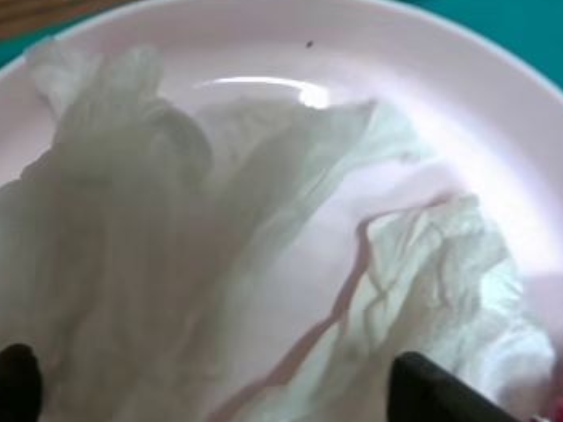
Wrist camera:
From the fingertips, how far forward (along the gripper axis) is the plate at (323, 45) in centimetres? Roughly is fine. Around 4 centimetres to go.
Test item: indicate whether the plate is located left or right of the gripper. Looks like right.
